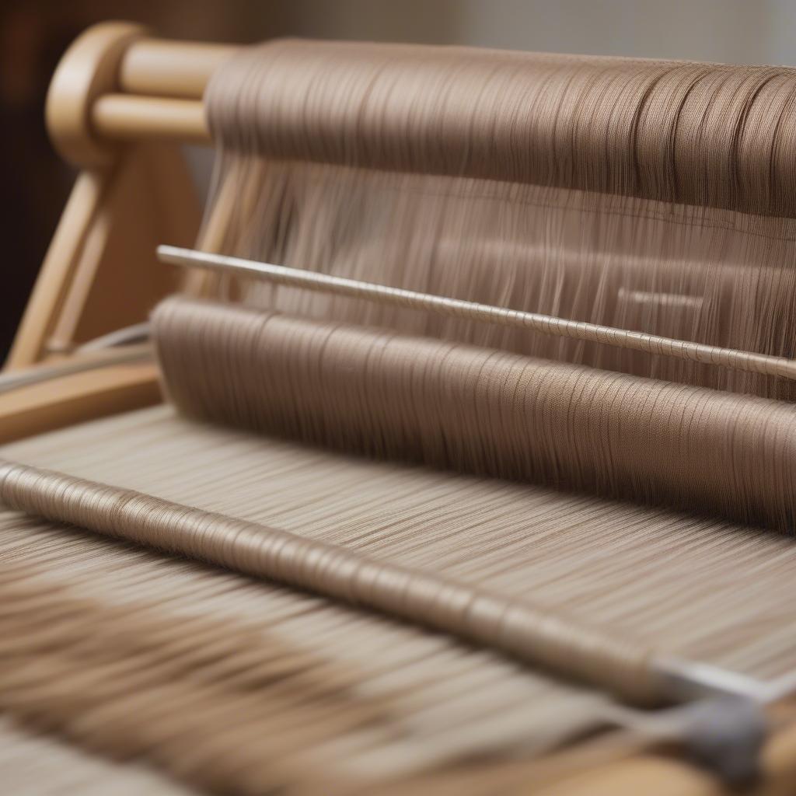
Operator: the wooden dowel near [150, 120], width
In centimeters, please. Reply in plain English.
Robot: From the image, the width of the wooden dowel near [150, 120] is estimated at 2.3 cm.
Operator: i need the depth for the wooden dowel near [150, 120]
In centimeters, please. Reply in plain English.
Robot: Measured from the camera, the wooden dowel near [150, 120] is 112.7 cm away.
